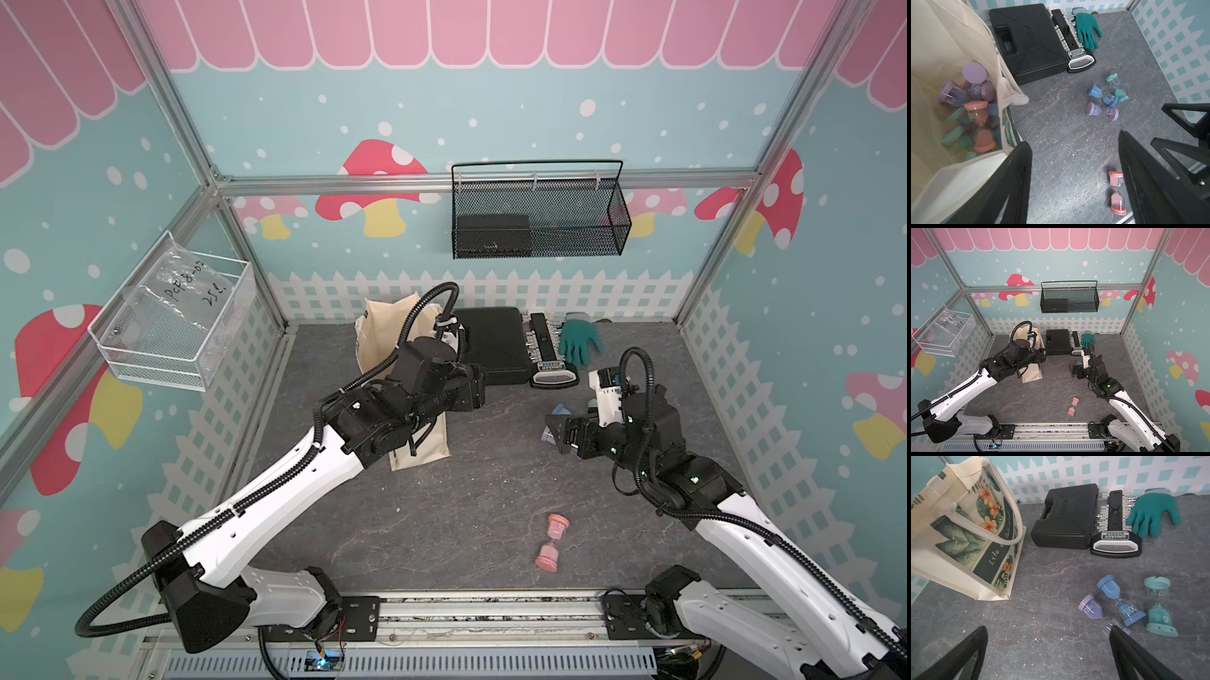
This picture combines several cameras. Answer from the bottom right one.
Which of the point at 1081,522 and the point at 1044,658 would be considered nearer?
the point at 1044,658

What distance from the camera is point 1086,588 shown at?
1.129ft

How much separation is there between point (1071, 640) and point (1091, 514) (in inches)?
12.75

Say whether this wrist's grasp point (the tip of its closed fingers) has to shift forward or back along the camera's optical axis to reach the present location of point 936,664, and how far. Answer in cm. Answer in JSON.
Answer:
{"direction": "back", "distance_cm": 3.9}

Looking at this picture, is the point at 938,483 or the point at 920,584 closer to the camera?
the point at 938,483

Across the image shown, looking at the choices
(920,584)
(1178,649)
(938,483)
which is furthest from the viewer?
(920,584)

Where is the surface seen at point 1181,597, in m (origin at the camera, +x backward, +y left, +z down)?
(-0.292, -0.254, 0.058)

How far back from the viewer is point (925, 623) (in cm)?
40.6

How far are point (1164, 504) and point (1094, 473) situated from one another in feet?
0.80

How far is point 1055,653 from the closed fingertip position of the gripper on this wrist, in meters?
0.23

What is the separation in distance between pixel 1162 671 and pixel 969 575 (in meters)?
0.31

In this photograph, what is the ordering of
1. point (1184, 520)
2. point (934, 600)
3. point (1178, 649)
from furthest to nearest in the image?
point (934, 600) → point (1184, 520) → point (1178, 649)

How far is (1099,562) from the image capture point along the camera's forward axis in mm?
372

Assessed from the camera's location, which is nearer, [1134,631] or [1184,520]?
[1134,631]

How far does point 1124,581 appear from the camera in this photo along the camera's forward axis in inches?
13.07

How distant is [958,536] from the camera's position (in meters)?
0.23

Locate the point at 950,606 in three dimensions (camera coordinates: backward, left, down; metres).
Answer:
(-0.416, 0.396, 0.129)

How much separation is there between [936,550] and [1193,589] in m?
0.51

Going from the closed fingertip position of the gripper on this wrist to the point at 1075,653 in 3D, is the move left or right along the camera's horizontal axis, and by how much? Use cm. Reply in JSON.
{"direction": "right", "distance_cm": 4.1}

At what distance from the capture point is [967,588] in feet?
1.09

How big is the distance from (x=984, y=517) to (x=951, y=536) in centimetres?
7.8

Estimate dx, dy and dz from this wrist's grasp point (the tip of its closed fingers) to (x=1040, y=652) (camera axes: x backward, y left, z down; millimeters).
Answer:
(-199, 39, 137)

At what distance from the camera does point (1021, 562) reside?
1.442 ft

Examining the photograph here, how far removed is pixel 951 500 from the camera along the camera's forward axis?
330 millimetres

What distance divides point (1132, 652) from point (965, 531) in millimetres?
303

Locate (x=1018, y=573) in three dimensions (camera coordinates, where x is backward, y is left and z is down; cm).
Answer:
(-41.8, 14.6, 1.7)

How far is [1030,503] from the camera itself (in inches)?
25.92
